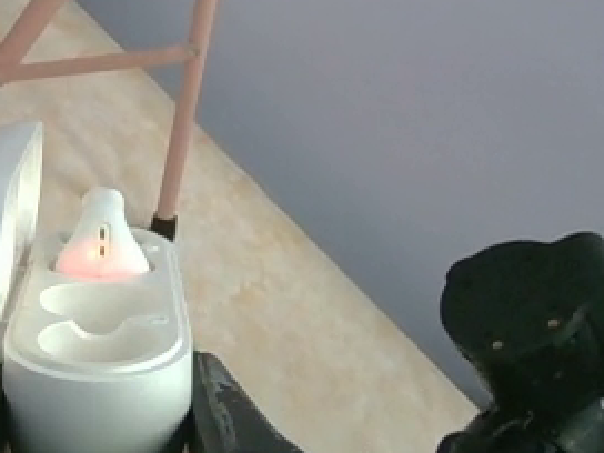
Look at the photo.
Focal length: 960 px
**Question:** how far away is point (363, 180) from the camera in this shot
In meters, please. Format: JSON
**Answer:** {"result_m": 0.925}

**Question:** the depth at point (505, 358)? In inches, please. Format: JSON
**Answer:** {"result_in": 16.0}

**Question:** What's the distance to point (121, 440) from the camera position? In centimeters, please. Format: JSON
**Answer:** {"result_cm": 11.2}

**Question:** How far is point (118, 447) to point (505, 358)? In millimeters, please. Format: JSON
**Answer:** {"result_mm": 312}

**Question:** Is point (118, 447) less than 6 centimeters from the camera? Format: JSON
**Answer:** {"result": false}

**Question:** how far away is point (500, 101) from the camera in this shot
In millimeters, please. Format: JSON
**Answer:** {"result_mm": 870}

